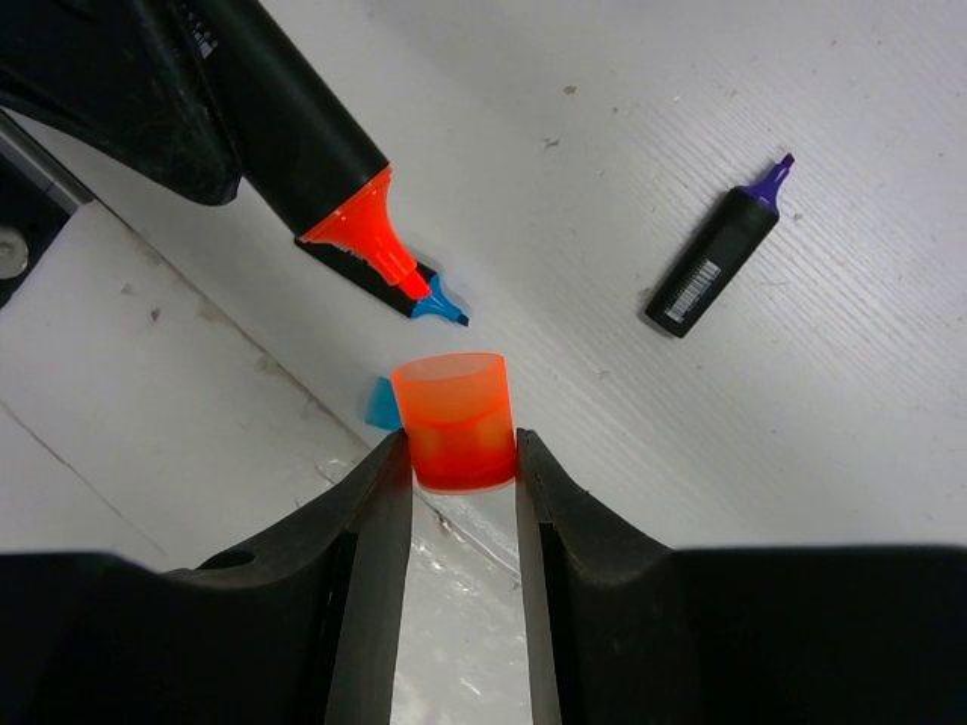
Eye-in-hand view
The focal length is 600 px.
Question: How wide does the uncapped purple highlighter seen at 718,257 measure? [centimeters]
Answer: 2.7 cm

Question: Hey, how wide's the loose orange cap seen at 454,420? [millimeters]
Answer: 24 mm

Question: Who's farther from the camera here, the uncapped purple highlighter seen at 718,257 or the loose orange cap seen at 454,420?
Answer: the uncapped purple highlighter

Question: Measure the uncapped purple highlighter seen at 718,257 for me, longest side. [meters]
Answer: 0.100 m

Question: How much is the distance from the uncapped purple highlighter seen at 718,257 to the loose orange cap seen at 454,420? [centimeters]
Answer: 20.3 cm

